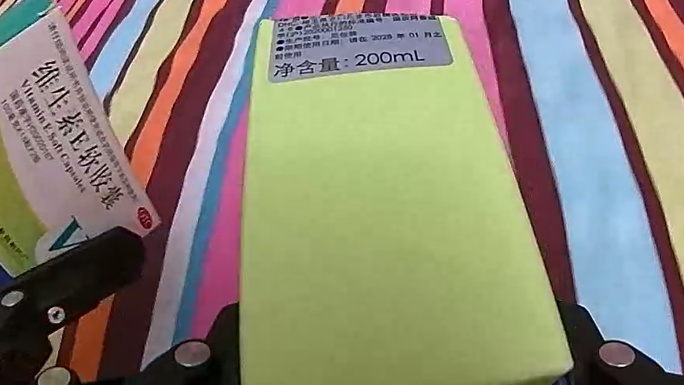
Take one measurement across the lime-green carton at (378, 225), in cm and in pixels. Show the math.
Physical size: about 4.9 cm
Edge pixels: (240, 228), (530, 222)
Size in the image = sqrt((530 - 240)^2 + (228 - 222)^2) = 290 px
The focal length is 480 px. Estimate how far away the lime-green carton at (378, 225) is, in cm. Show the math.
Depth = focal length * physical size / size in the image = 480 * 4.9 / 290 = 8.1 cm
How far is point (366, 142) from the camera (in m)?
0.088
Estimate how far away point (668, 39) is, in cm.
21.7
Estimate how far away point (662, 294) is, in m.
0.140
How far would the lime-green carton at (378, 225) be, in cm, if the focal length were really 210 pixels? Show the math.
Depth = focal length * physical size / size in the image = 210 * 4.9 / 290 = 3.5 cm
